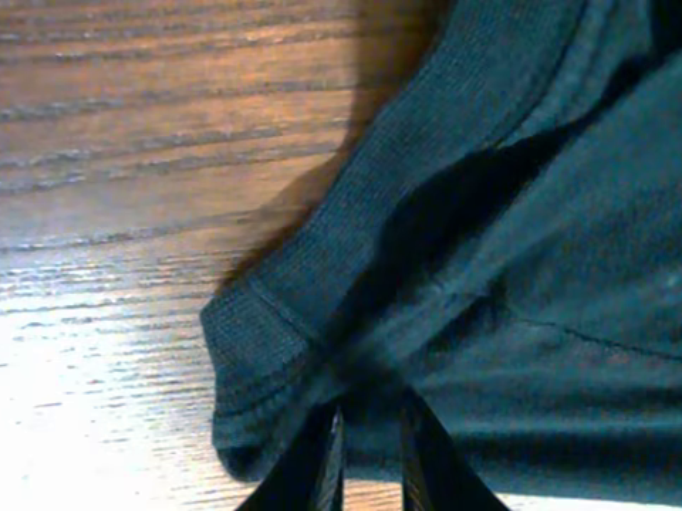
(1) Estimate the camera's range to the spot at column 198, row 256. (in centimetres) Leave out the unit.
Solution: 8.4
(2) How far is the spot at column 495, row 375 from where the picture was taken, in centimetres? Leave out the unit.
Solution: 9.9
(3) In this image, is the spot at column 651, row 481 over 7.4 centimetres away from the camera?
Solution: yes
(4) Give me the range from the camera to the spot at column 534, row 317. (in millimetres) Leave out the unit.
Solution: 93
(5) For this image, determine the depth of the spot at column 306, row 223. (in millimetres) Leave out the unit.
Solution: 82
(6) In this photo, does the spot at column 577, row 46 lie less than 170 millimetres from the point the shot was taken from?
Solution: yes
